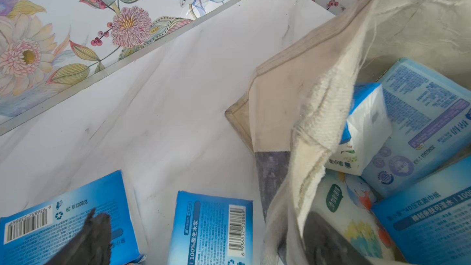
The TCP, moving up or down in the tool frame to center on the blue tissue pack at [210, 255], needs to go six inches down.
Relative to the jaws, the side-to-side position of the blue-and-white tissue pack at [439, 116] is nine inches to the right.
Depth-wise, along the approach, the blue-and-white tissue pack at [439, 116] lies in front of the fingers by five inches.
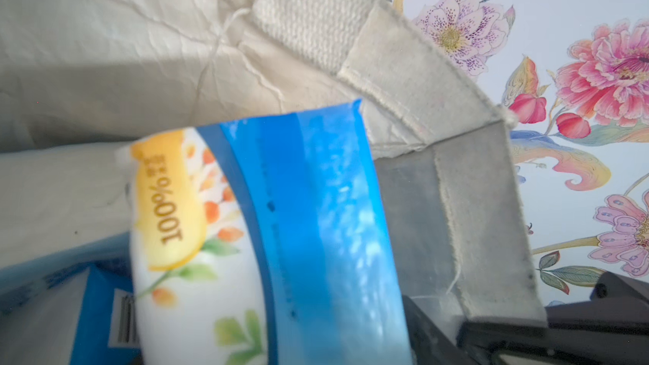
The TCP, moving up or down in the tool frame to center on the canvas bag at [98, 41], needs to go three inches up.
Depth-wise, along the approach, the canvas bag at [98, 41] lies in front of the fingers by one inch.
